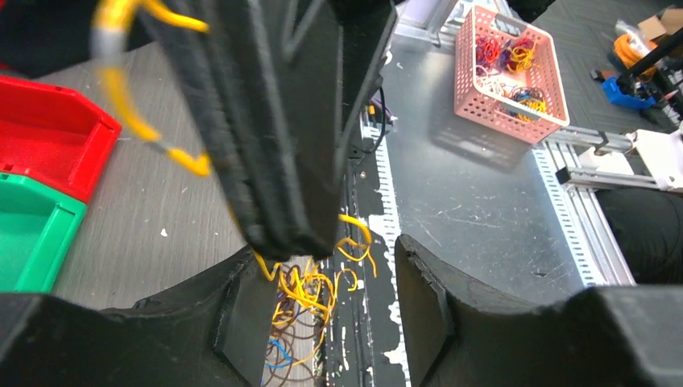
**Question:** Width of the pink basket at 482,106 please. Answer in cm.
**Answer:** around 24 cm

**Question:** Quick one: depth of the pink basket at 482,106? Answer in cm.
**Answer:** around 67 cm

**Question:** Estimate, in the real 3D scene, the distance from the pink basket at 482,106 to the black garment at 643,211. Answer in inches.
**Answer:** around 16 in

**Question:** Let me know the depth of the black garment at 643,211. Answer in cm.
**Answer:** around 70 cm

